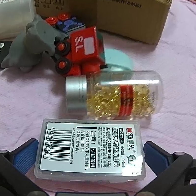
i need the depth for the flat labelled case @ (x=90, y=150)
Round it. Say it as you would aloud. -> thirteen centimetres
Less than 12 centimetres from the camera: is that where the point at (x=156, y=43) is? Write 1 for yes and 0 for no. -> 0
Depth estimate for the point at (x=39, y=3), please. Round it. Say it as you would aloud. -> twenty-seven centimetres
